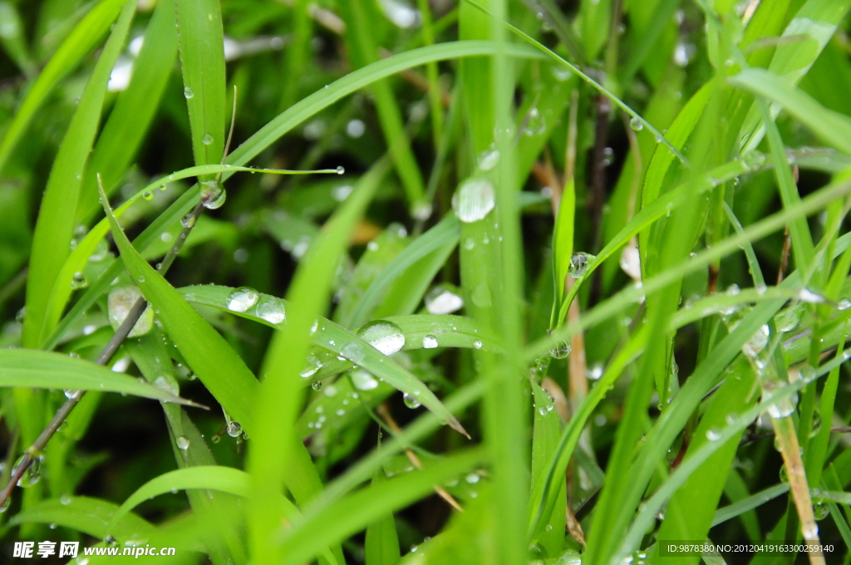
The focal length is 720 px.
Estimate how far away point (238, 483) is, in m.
0.063
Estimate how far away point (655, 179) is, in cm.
7.3
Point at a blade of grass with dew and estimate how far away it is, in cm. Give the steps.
Position in the image: (358, 84)
Edge pixels: (225, 161), (524, 46)
Size in pixels = √((524 - 225)² + (161 - 46)²) = 320 px
Real size ≈ 3.3 cm
Depth = focal length × real size / size in pixels = 720 × 3.3 / 320 = 7.4 cm
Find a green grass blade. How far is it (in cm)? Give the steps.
Position in the image: (191, 336)
Edge pixels: (101, 194), (254, 432)
Size in pixels = √((254 - 101)² + (432 - 194)²) = 283 px
Real size ≈ 2.6 cm
Depth = focal length × real size / size in pixels = 720 × 2.6 / 283 = 6.6 cm
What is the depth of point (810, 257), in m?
0.066
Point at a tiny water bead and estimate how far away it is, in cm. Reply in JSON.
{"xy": [123, 308], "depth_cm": 7.8}
